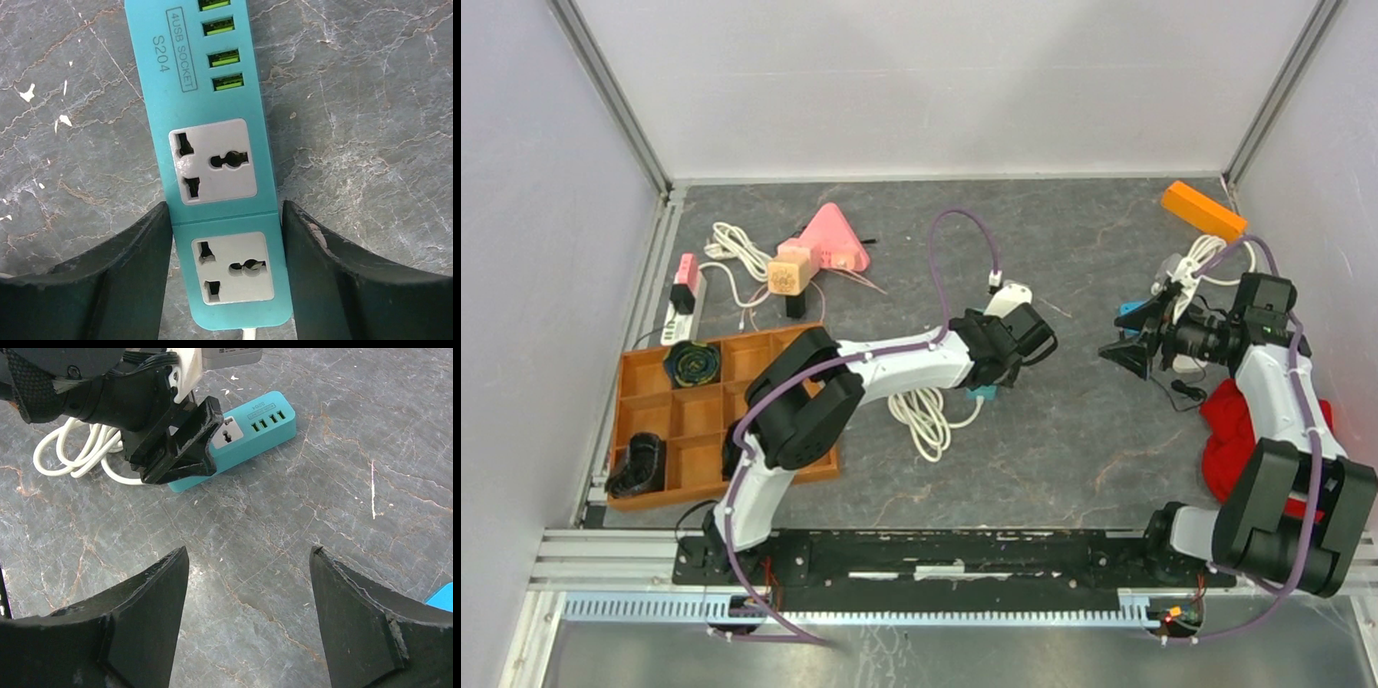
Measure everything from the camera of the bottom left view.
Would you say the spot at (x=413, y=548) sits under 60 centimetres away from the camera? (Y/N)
Y
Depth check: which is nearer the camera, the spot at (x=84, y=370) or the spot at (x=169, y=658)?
The spot at (x=169, y=658)
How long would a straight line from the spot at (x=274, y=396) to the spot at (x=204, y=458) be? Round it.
12 centimetres
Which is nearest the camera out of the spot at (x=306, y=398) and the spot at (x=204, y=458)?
The spot at (x=204, y=458)
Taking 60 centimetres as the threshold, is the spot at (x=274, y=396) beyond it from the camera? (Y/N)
N
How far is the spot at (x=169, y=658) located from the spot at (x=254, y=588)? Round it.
18 centimetres
